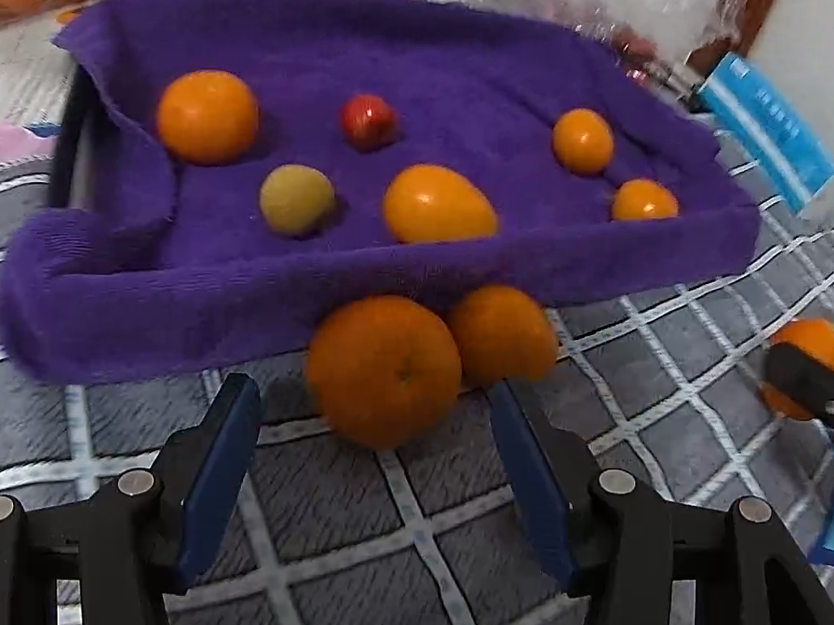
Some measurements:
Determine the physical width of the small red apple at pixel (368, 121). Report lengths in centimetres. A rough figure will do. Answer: 2 centimetres.
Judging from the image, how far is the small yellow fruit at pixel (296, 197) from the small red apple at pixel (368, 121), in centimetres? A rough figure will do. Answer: 6 centimetres.
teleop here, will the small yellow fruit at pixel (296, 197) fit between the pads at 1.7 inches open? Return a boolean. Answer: True
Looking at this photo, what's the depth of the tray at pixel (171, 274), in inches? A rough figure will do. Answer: 4 inches.
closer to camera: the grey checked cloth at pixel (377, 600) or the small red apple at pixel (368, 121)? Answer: The grey checked cloth.
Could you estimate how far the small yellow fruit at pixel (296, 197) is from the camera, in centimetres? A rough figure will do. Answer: 16 centimetres.
